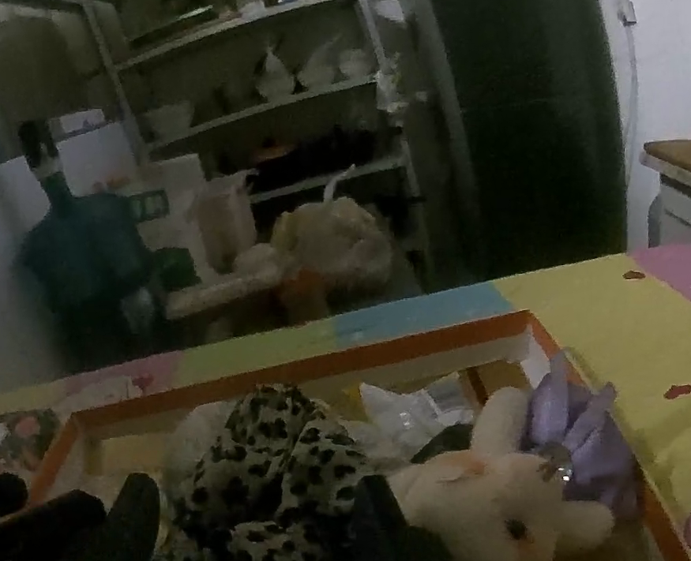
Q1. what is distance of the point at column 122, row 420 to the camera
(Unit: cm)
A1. 27.8

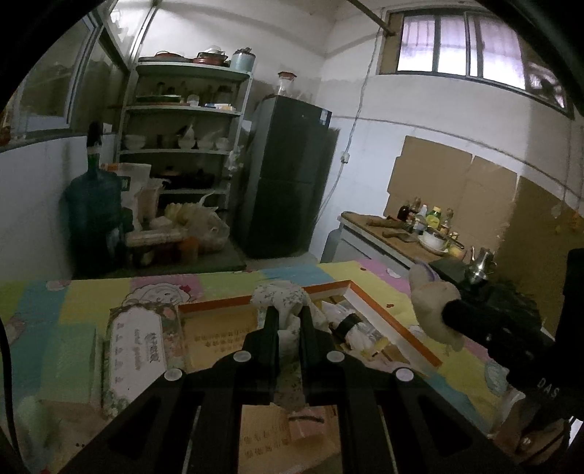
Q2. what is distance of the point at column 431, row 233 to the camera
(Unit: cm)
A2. 100.4

